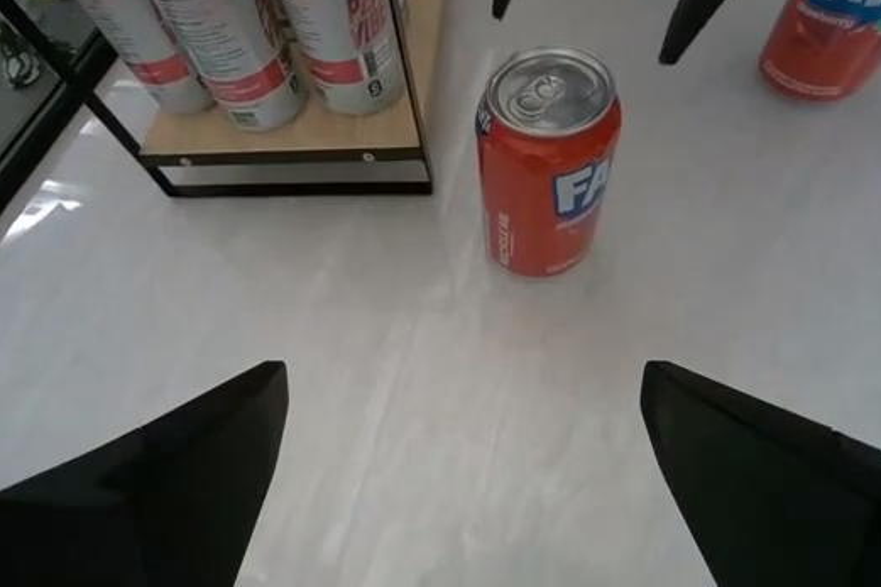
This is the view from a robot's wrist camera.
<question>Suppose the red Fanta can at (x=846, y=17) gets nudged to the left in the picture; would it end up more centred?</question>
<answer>yes</answer>
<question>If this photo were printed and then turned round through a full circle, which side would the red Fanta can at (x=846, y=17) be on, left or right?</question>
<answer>right</answer>
